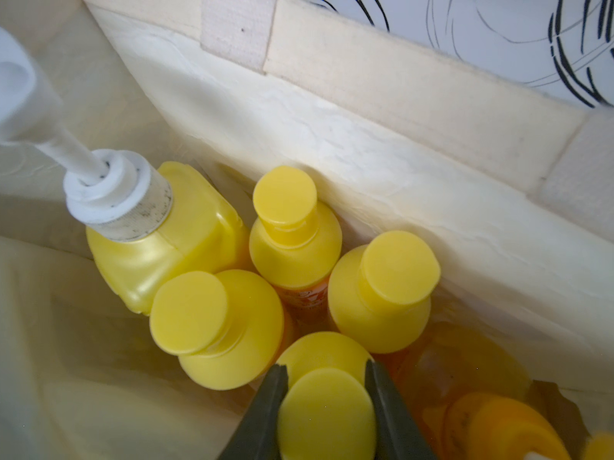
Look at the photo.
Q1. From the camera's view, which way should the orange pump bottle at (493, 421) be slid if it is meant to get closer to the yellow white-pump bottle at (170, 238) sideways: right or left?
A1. left

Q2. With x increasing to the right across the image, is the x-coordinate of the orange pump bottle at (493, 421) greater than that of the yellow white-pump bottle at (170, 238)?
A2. yes

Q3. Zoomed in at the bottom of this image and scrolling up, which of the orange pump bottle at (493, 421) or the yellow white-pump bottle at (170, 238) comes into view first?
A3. the orange pump bottle

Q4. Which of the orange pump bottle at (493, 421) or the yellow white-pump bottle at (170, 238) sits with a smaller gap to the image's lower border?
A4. the orange pump bottle

